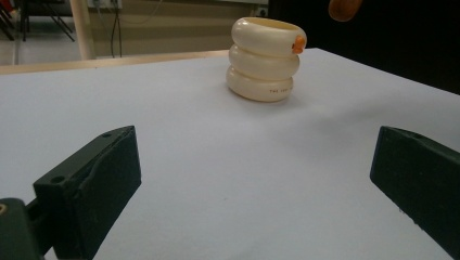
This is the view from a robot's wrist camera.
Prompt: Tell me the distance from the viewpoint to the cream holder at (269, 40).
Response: Roughly 0.291 metres from the viewpoint.

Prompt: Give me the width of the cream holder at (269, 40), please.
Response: It's about 0.098 metres across.

